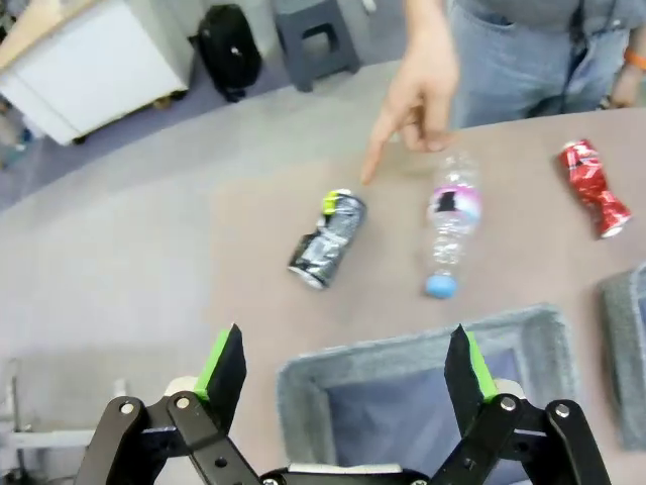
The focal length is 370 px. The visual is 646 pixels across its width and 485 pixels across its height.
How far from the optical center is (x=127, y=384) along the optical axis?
1331mm

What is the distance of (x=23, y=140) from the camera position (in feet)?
7.159

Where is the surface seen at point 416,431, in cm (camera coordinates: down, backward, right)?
(19.7, -35.1, 9.6)

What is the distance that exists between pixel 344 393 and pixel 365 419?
0.038 meters

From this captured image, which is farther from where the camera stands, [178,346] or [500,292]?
[178,346]

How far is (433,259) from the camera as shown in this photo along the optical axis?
0.379 m

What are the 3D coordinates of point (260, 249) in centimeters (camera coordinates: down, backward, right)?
(0.2, -46.5, -8.4)

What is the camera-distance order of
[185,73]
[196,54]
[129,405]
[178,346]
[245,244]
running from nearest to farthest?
[129,405], [245,244], [178,346], [185,73], [196,54]

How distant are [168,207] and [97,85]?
2.822 ft

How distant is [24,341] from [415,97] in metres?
2.267

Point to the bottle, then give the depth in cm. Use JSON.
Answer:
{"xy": [451, 224], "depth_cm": 37.9}

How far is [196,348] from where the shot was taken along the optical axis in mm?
1331

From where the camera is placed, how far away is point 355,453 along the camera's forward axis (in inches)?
13.97

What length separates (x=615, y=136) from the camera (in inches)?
16.34

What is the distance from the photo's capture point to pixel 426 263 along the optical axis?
0.419 metres

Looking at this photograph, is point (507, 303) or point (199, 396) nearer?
point (199, 396)

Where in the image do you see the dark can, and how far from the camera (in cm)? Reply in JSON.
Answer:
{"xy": [328, 239], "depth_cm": 40.5}

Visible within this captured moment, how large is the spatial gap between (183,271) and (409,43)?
135.5 cm

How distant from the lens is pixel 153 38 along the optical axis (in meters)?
1.487
